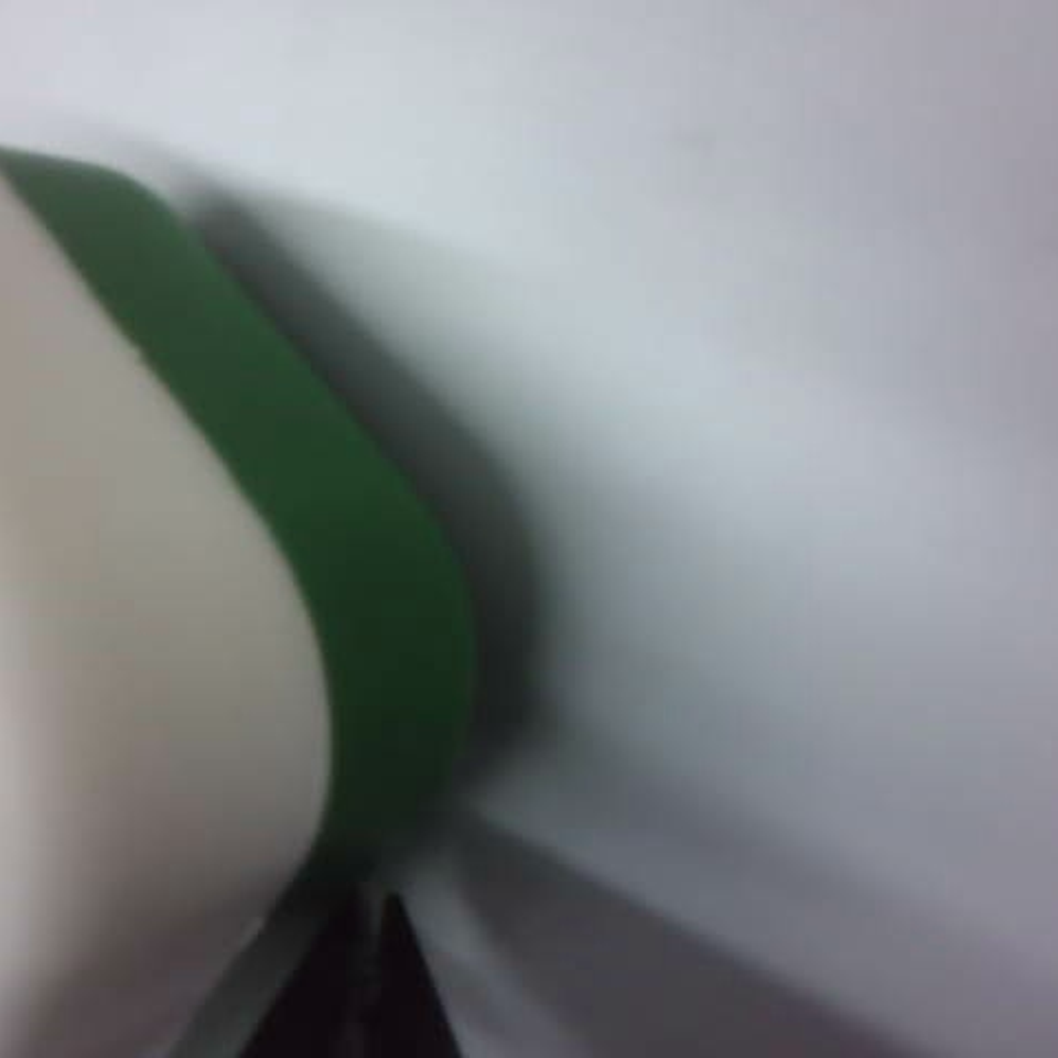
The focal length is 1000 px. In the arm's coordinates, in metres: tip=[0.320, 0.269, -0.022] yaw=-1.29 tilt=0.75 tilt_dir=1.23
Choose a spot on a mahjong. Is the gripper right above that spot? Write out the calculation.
Mahjong: pixel (34, 574)
Going straight down, the gripper lands at: (500, 838)
Error right in the image ≈ -0.007 m
Error up in the image ≈ 0.036 m
Image right, in the arm's axes = (cos(yaw), sin(yaw)) = (cos(-1.29), sin(-1.29)) = (0.277, -0.961)
Image up, in the arm's axes = (-sin(yaw), cos(yaw)) = (0.961, 0.277)
Move = error right × image right + error up × image up = -0.007 × (0.277, -0.961) + 0.036 × (0.961, 0.277) = (0.033, 0.017) m
New position = tip + move = (0.320, 0.269) + (0.033, 0.017) = (0.353, 0.286) m
Length of the move = √(0.033² + 0.017²) = 0.037 m
Lined up (within 0.02 m)? 0.037 ≥ 0.02, so no
